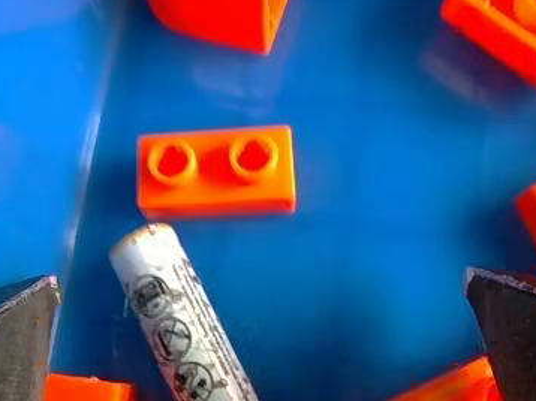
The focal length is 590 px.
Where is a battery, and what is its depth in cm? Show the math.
Position in the image: (193, 355)
Endpoints: (159, 367), (227, 335)
Span in pixels = √((227 − 159)² + (367 − 335)²) = 75 px
True span ≈ 1.4 cm
Distance = focal length × true span / span in pixels = 590 × 1.4 / 75 = 11.0 cm
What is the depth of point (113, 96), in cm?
13.8
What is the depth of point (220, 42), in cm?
13.8
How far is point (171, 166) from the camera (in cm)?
12.2
